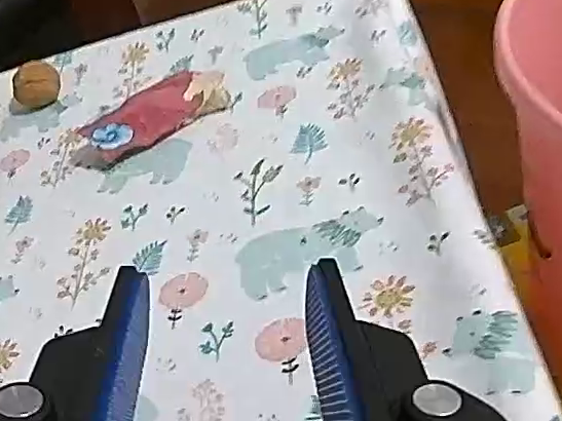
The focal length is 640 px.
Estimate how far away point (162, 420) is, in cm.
22.5
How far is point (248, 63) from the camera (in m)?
0.41
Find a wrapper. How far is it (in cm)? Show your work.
Position in the image: (155, 116)
Edges: (75, 157), (221, 78)
Apparent size = sqrt((221 - 75)^2 + (157 - 78)^2) = 166 px
Physical size ≈ 10.4 cm
Depth = focal length * physical size / apparent size = 640 * 10.4 / 166 = 40.1 cm
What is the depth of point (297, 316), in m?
0.25
